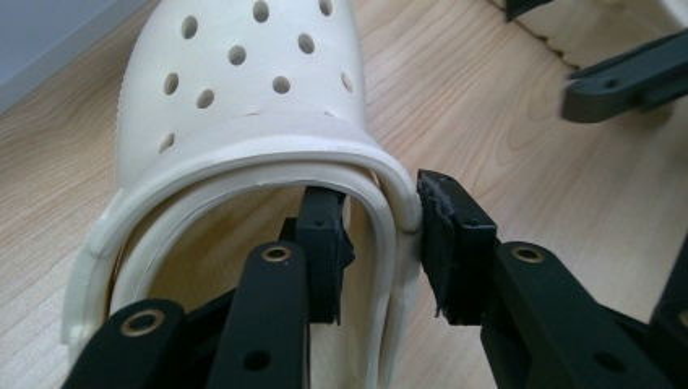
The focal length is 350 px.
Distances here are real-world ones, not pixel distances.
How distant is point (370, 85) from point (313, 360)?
6.05 inches

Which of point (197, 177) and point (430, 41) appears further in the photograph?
point (430, 41)

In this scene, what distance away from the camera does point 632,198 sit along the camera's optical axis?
23.2cm

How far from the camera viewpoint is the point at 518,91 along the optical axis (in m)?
0.236

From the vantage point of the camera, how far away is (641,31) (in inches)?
8.51

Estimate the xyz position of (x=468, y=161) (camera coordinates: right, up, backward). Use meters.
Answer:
(0.074, 0.020, -0.212)

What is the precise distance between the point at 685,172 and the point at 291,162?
1.010 ft

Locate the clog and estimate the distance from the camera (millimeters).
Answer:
[244, 89], 100 millimeters

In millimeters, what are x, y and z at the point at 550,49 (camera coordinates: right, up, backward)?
(150, 106, -254)

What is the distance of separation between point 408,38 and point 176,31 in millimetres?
158

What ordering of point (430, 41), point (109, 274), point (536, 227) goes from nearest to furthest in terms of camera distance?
point (109, 274), point (536, 227), point (430, 41)

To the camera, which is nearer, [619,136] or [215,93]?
[215,93]

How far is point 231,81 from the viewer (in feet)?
0.332

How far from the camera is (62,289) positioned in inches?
5.86

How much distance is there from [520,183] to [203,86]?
189mm

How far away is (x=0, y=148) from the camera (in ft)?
0.522

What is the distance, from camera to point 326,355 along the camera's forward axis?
0.539 feet

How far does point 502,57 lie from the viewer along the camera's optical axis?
241mm
